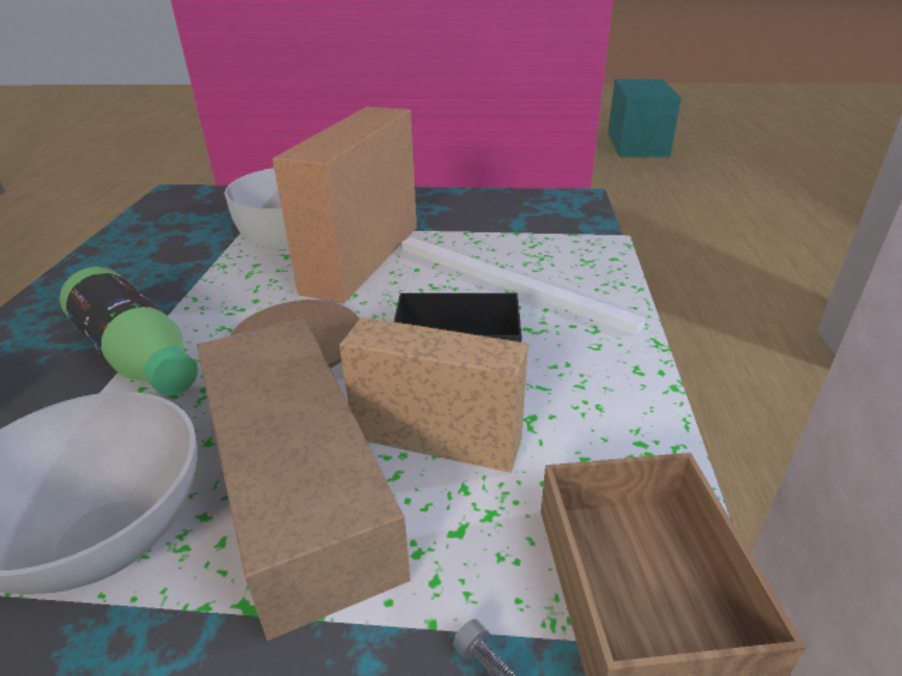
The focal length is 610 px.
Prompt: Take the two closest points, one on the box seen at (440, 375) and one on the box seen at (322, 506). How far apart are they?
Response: 0.5 centimeters.

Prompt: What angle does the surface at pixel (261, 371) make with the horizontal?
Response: 0 degrees.

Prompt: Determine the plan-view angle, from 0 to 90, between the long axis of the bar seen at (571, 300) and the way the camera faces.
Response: 51 degrees.

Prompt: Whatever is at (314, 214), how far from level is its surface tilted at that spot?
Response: 90 degrees.

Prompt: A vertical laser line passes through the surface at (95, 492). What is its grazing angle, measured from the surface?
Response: 49 degrees.

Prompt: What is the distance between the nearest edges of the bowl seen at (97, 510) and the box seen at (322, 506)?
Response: 0.9 centimeters.

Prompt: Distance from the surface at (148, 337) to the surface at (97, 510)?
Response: 11.8 centimeters.

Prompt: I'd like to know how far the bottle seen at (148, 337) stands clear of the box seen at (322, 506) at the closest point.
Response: 1.3 centimeters.

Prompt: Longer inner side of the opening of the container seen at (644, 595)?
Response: 9.8 centimeters.

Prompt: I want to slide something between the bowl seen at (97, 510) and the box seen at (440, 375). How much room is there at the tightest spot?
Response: 8.4 centimeters.

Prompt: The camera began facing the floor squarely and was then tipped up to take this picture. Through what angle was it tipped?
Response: 55 degrees.

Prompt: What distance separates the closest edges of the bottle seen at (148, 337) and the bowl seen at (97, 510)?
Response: 4.5 centimeters.

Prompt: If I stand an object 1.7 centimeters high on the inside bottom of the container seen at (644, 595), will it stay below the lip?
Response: Yes.

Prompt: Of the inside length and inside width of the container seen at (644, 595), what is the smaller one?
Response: 7.2 centimeters.

